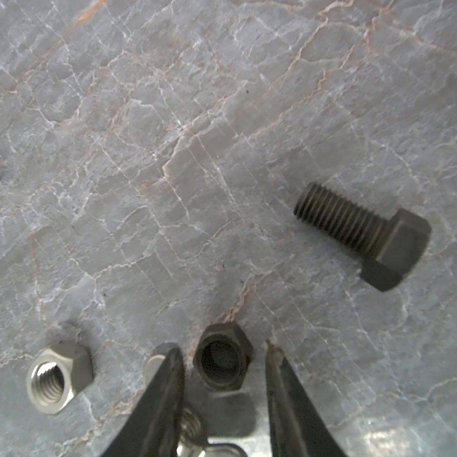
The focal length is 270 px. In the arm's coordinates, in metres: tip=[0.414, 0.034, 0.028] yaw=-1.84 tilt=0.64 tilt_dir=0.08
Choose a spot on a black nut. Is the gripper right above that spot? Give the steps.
Black nut: pixel (224, 359)
Where the gripper would land: (227, 352)
Gap right in the picture ≈ -0.001 m
Gap up in the picture ≈ -0.002 m
Picture right, in the arm's axes = (cos(yaw), sin(yaw)) = (cos(-1.84), sin(-1.84)) = (-0.266, -0.964)
Picture up, in the arm's axes = (-sin(yaw), cos(yaw)) = (0.964, -0.266)
Move = gap right × picture right + gap up × picture up = -0.001 × (-0.266, -0.964) + (-0.002) × (0.964, -0.266) = (-0.002, 0.001) m
New position = tip + move = (0.414, 0.034) + (-0.002, 0.001) = (0.412, 0.035) m
Length of the move = √((-0.002)² + 0.001²) = 0.002 m
Lined up (within 0.02 m)? 0.002 < 0.02, so yes
